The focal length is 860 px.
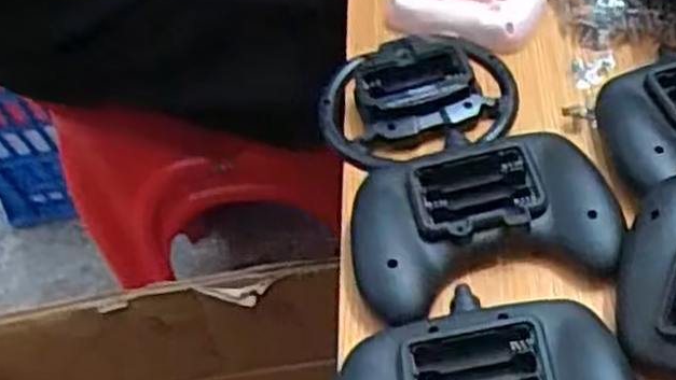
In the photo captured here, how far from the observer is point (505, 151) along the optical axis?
403 millimetres

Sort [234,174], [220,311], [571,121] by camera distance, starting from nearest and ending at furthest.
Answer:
[571,121], [220,311], [234,174]

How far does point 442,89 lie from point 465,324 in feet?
0.479

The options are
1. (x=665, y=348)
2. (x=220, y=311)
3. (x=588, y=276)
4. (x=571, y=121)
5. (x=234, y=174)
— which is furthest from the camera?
(x=234, y=174)

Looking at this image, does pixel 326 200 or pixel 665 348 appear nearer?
pixel 665 348

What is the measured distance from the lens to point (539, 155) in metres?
0.400

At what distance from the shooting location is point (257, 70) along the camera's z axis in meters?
0.727

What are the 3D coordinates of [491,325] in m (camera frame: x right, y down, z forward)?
(0.062, 0.055, 0.343)

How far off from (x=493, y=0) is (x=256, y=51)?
26.4cm

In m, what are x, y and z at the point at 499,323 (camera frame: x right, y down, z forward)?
(0.065, 0.054, 0.343)

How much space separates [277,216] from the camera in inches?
51.10

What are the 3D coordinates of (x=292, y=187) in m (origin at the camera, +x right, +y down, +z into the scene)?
(-0.042, -0.001, 0.888)

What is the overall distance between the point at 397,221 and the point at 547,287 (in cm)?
7.4

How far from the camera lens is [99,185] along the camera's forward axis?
914mm

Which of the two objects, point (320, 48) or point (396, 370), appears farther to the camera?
point (320, 48)

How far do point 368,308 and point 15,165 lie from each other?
1.124 m

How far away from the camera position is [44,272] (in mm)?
1493

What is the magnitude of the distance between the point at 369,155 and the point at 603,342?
0.533ft

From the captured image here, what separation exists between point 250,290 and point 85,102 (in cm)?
21.4

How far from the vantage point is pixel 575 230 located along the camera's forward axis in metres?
0.369

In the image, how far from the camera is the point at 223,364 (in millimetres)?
892

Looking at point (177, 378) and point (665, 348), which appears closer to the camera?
point (665, 348)

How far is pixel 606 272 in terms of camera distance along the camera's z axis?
0.361 metres
